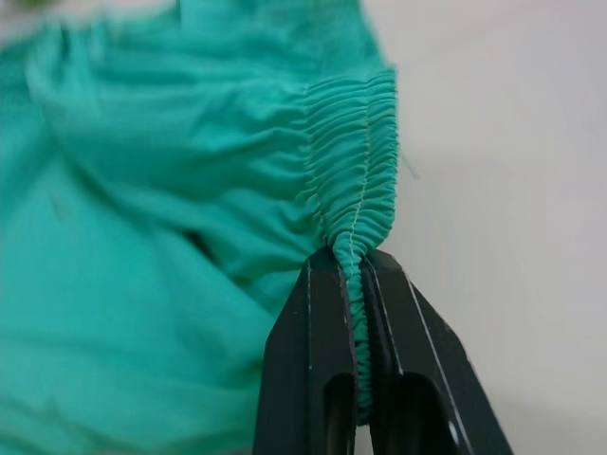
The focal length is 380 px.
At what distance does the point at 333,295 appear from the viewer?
0.069m

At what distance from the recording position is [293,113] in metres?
0.104

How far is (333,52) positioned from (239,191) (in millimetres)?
55

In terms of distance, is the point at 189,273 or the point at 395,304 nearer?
the point at 395,304

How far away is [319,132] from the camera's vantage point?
0.325 ft

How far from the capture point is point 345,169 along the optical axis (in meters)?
0.093

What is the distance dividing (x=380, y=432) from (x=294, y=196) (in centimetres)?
6.1

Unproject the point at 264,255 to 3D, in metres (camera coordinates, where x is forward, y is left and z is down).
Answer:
(0.103, 0.011, 0.008)

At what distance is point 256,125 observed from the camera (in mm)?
108

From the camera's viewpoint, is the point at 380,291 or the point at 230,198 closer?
the point at 380,291

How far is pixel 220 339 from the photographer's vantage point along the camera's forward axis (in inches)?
3.62

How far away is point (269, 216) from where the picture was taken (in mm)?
105

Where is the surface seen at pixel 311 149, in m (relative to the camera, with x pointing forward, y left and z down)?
(0.100, -0.002, -0.021)

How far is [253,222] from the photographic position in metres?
0.107

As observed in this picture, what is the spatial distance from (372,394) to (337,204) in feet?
0.141

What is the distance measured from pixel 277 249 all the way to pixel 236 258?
12 millimetres

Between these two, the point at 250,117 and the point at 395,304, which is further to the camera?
the point at 250,117

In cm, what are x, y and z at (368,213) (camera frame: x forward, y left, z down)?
(8.6, -1.5, -0.3)

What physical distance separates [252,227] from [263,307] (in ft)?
0.075

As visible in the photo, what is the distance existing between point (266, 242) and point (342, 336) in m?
0.048

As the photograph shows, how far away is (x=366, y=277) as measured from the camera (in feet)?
0.244
